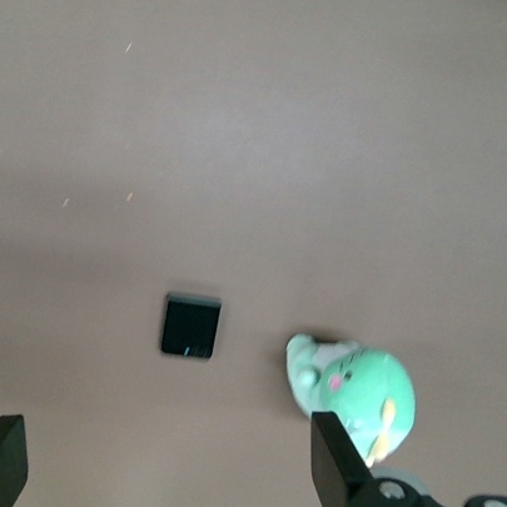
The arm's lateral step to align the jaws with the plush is 17.8 cm right.
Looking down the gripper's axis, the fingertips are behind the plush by 33.6 cm.
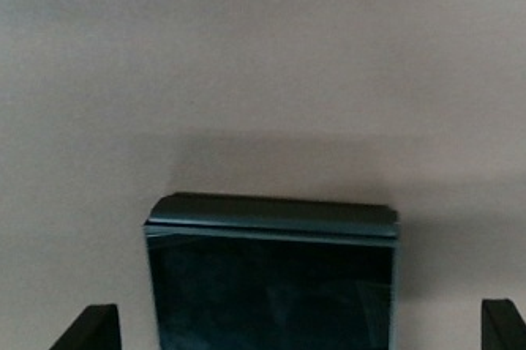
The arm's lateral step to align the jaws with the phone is 0.8 cm left.
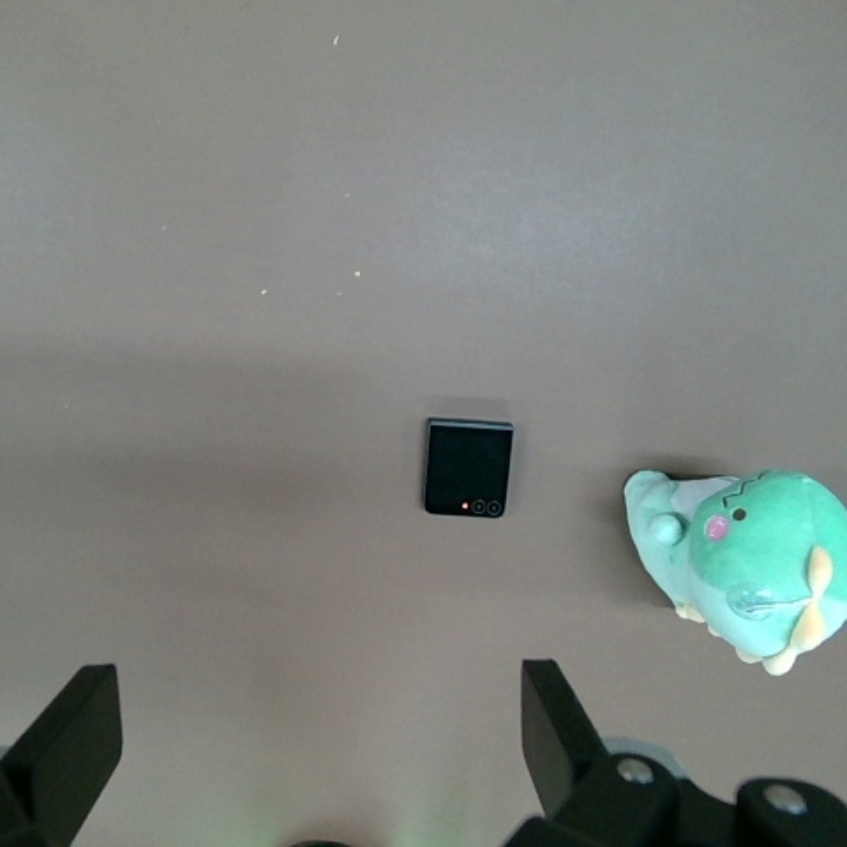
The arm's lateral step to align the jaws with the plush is 25.9 cm right.
